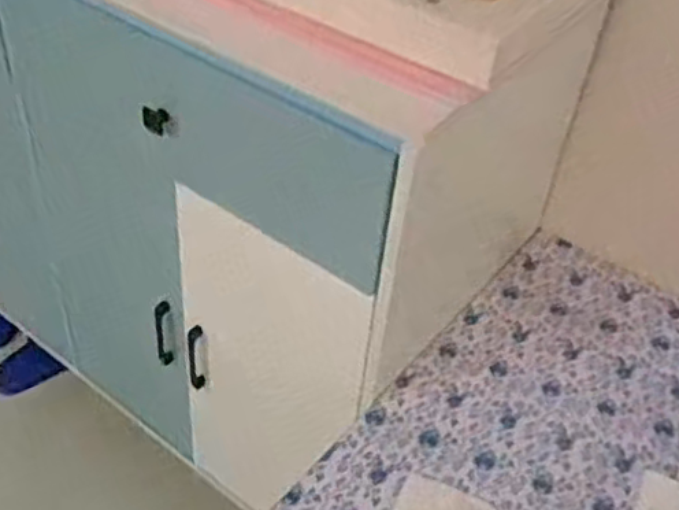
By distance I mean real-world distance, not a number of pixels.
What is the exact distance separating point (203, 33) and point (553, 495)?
0.579 meters

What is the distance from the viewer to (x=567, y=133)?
43.34 inches

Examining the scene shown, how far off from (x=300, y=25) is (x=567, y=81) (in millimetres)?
419

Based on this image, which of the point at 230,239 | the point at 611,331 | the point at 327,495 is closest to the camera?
the point at 327,495

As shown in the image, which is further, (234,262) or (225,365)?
(225,365)

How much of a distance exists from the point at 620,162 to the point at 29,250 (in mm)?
894

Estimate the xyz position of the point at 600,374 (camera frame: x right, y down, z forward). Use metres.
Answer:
(0.296, 0.137, 0.989)

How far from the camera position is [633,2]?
0.968 m

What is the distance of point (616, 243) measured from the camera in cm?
114.3

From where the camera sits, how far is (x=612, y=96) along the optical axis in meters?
1.054

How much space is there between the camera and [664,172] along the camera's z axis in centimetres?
107.5

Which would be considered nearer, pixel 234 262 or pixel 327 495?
pixel 327 495

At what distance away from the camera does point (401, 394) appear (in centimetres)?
94.6

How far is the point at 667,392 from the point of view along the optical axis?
97.5 cm

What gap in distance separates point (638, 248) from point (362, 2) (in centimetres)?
56.2

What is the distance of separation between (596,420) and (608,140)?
36.1 cm

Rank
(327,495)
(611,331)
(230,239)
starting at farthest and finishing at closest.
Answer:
1. (611,331)
2. (230,239)
3. (327,495)

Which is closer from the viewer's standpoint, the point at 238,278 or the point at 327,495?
the point at 327,495

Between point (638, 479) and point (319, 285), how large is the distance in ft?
1.241

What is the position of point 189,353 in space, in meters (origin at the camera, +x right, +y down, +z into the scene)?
(-0.207, 0.133, 1.126)

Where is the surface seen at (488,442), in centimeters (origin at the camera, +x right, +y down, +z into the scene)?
(15.4, 19.7, 90.2)

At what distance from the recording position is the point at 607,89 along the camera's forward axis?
1050 millimetres

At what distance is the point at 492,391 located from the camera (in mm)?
957
